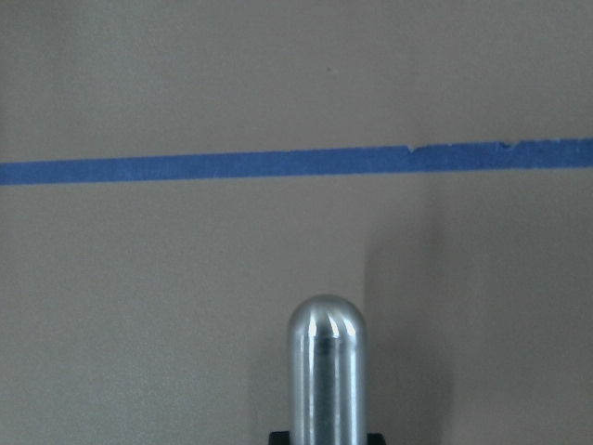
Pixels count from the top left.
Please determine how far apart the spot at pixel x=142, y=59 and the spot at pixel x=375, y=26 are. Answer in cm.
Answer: 9.4 centimeters
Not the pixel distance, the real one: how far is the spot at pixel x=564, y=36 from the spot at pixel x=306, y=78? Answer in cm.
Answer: 8.9 centimeters
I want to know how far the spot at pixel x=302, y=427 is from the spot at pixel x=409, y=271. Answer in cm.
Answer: 6.7 centimeters
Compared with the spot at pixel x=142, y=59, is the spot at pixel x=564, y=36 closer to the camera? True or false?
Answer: true
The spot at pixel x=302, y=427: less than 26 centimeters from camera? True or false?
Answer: true
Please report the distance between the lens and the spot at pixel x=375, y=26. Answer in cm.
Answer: 15.7 centimeters
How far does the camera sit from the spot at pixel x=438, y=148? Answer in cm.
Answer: 15.6 centimeters
